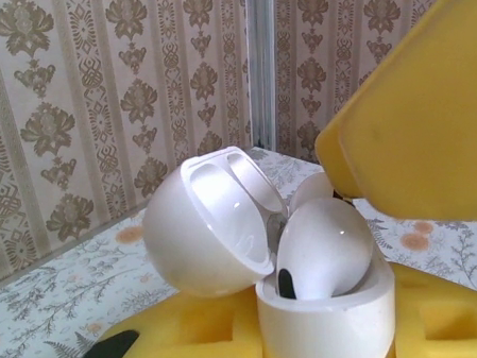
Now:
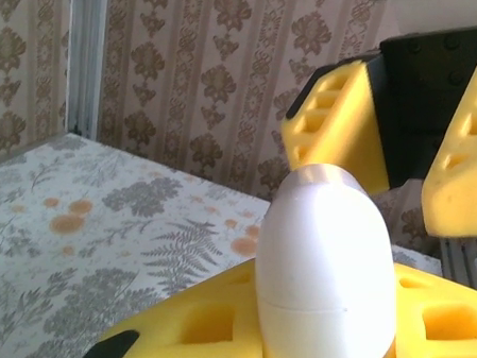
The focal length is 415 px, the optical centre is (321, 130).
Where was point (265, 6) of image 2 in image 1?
[412, 3]
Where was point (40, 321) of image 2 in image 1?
hidden
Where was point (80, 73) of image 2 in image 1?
[258, 94]
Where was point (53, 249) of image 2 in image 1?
hidden
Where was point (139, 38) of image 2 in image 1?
[302, 56]
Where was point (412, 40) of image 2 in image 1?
moved
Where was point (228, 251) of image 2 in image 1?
[398, 245]
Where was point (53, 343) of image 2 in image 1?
hidden
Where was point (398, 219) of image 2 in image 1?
out of view
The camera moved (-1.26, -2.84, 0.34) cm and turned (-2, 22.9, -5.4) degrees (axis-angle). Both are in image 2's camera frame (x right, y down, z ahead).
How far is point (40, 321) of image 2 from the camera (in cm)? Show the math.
In image 1: hidden, so can't triangulate
Depth ≈ 41.4 cm
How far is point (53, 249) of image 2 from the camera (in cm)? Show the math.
In image 1: hidden, so can't triangulate
Depth ≈ 50.3 cm
